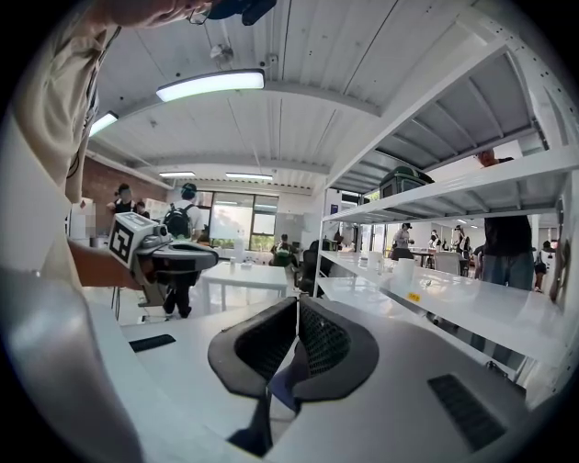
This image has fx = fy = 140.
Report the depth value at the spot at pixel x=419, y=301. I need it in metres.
0.366
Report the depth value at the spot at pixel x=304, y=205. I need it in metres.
5.051
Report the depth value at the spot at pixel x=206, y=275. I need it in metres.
1.187
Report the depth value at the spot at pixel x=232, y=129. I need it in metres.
2.103
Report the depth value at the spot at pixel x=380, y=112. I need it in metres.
1.184
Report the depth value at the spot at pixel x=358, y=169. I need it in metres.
1.139
